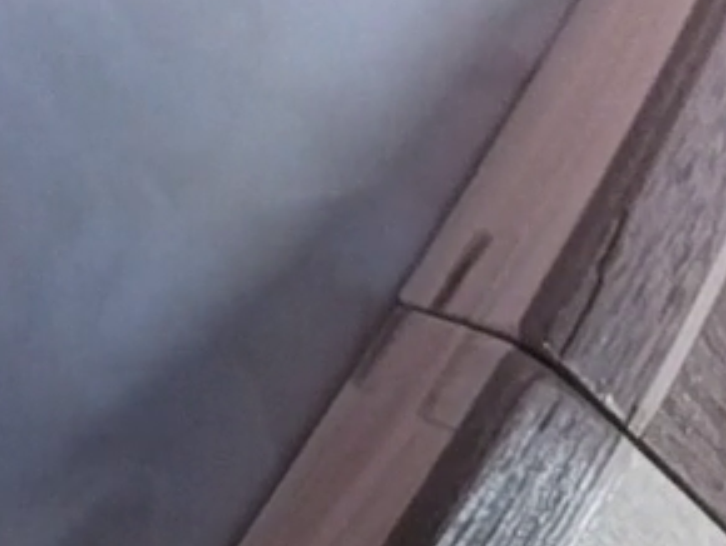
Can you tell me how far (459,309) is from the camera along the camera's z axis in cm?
9.8

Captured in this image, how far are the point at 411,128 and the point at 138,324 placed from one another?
39mm

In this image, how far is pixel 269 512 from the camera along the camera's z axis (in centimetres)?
9.9

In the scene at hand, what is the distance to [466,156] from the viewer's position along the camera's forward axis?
10.8cm

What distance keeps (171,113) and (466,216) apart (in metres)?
0.038

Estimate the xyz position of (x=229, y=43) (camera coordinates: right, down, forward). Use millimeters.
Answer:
(-14, -24, 91)

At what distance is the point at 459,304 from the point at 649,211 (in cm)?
2.4

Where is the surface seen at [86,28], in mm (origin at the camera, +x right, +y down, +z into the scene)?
(-27, -25, 83)

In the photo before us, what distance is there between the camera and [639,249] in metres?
0.098

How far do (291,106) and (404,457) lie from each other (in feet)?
0.130

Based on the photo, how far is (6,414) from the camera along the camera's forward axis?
0.084 metres

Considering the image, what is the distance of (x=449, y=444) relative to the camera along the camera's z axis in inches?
3.51

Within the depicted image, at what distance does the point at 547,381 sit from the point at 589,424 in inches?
0.40

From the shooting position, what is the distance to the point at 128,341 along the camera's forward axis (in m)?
0.090

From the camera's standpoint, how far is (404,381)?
0.097 meters

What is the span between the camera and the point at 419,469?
0.089m

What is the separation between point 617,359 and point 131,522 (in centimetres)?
5.8

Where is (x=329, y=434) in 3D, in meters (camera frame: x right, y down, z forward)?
(-0.004, 0.018, 0.100)
